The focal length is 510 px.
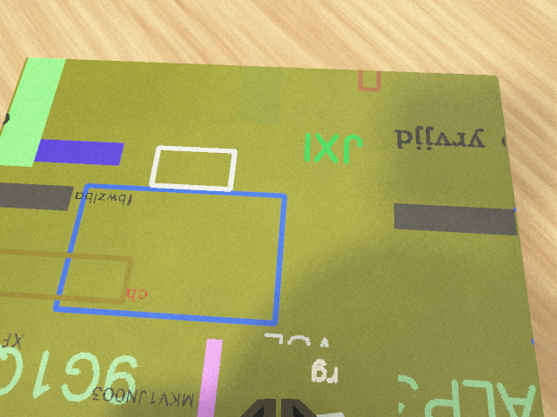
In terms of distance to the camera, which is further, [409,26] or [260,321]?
[409,26]

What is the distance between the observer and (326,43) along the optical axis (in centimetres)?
18.8

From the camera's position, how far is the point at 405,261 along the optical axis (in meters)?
0.138

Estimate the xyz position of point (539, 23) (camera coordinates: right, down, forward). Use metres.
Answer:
(0.097, -0.069, 0.189)

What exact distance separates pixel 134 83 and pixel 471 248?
0.377ft

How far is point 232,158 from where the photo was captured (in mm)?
153

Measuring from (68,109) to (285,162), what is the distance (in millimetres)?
72

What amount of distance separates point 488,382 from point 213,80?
0.388 ft

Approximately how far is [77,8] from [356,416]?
17.8cm

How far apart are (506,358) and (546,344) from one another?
0.88 inches

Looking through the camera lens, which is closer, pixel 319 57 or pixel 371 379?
pixel 371 379

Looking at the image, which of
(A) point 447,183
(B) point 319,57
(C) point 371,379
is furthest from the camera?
(B) point 319,57

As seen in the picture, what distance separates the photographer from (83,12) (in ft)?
0.649

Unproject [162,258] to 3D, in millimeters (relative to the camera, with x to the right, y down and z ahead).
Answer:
(-32, 14, 140)

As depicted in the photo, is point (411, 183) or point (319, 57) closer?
point (411, 183)

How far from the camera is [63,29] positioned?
0.638 feet

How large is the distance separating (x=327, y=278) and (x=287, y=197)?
2.6 cm

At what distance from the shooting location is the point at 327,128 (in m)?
0.156

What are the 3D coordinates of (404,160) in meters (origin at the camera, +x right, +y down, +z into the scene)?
(0.037, -0.014, 0.151)

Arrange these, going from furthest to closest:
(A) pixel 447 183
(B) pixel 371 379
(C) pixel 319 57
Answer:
(C) pixel 319 57 → (A) pixel 447 183 → (B) pixel 371 379

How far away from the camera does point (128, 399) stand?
12.5cm

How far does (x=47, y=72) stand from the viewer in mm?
169

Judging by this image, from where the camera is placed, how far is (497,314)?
13.1 centimetres
